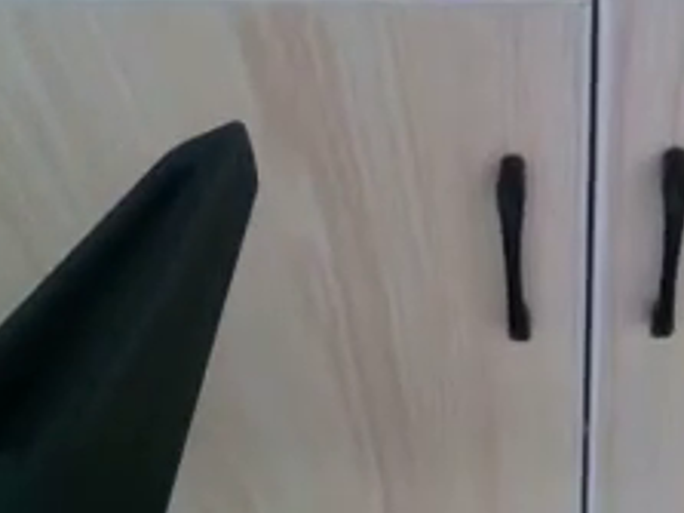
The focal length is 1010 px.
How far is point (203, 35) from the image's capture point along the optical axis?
1.359 ft

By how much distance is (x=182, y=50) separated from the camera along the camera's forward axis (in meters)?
0.424

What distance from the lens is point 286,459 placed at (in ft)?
2.367

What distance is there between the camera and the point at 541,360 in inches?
22.88

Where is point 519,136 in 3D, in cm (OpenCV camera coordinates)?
(7.8, -5.3, 43.7)

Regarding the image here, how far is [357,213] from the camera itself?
1.620 ft

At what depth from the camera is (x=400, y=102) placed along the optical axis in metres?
0.429

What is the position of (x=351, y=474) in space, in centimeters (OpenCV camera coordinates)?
(1.0, 15.3, 73.3)

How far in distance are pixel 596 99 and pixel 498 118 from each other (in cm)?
4.3

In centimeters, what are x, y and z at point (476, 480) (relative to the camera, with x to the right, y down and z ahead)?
(9.7, 15.8, 71.6)

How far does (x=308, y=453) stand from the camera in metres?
0.713

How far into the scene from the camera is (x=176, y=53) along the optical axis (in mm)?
424

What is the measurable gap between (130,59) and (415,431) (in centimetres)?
33.2

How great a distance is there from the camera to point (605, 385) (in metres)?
0.595

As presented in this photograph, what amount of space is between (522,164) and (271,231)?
13.4 cm

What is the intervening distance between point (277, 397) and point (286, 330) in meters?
0.080

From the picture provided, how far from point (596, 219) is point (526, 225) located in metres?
0.035
